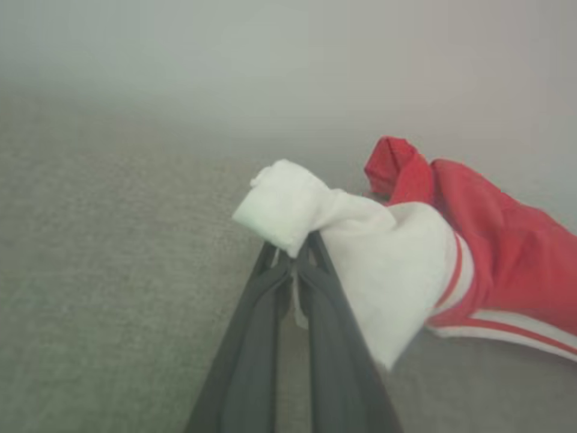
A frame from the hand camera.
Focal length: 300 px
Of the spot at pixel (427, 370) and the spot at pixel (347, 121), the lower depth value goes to the spot at pixel (427, 370).
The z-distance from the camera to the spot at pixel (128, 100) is 38.1 centimeters.
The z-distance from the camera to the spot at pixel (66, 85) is 38.1 centimeters.
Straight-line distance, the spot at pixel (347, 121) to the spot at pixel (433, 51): 11.5 centimeters.
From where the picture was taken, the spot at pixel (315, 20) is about 28.0 centimeters away.
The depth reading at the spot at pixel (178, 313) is 14.9 centimeters.
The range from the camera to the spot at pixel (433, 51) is 28.1 centimeters.
